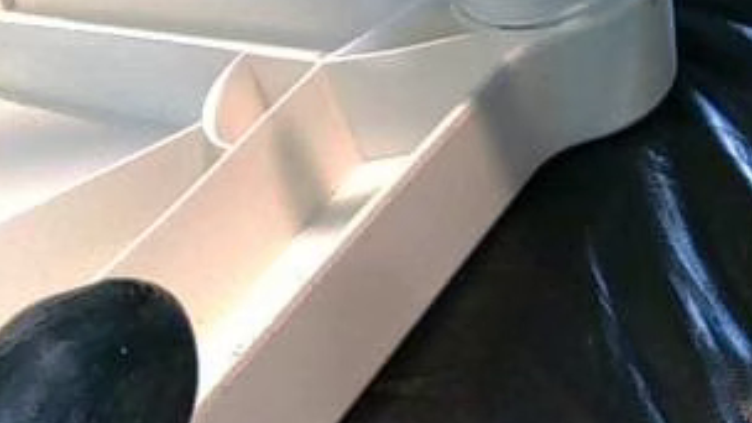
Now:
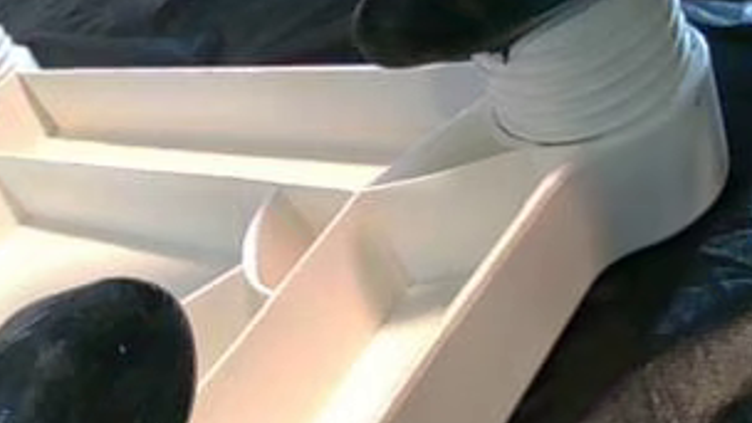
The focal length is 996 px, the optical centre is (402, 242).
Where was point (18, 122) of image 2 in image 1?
out of view
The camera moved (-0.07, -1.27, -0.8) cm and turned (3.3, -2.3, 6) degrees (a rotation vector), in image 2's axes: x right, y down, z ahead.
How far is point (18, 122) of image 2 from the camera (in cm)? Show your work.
In image 1: out of view, so can't triangulate
Estimated depth ≈ 40.7 cm
